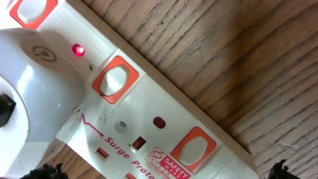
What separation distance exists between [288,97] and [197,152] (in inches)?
2.30

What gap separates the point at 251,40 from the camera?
0.11m

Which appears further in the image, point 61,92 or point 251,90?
point 251,90

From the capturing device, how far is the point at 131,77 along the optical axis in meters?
0.11

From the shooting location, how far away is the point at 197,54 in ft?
0.39

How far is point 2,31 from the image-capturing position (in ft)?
0.28

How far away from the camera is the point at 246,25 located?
109 mm

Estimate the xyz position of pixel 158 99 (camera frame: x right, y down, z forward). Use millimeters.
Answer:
(0, 5, 109)

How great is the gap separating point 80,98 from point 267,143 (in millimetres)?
107

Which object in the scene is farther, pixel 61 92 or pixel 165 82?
pixel 165 82

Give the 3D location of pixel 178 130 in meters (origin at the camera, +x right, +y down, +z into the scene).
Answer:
(0.010, 0.022, 0.110)

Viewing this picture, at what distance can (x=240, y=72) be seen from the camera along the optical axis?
116 mm

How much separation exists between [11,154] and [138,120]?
5.7 centimetres

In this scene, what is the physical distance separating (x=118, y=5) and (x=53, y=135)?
0.08 m

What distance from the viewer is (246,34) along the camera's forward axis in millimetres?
110

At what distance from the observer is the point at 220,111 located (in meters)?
0.12

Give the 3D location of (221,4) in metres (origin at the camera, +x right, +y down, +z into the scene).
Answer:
(0.032, -0.043, 0.110)

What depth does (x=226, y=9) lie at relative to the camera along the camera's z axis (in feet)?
0.36

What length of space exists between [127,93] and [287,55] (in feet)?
0.28

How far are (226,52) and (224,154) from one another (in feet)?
0.18
